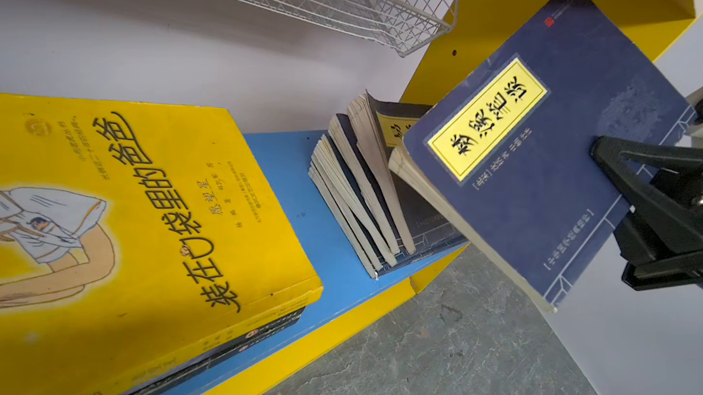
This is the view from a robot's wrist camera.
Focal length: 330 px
In the photo, is the book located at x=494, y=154 right or left of the blue board located at x=280, y=149?

right

If the cartoon boy stays put, which way does the blue board located at x=280, y=149 go to reach it, right or left?

left

Does the book come in narrower than 0.18m?

Yes

What is the depth of the book relative to the blue board located at x=280, y=149, as seen from the camera: closer or farther?

closer

The blue board located at x=280, y=149 stays where it is. Does the cartoon boy need to move up or down in the image to get there?

up

Looking at the cartoon boy, would the blue board located at x=280, y=149 have to come closer to the camera or go farther from it to end up there?

closer

To put the cartoon boy at the book, which way in the frame must it move? Answer with up or down.

up

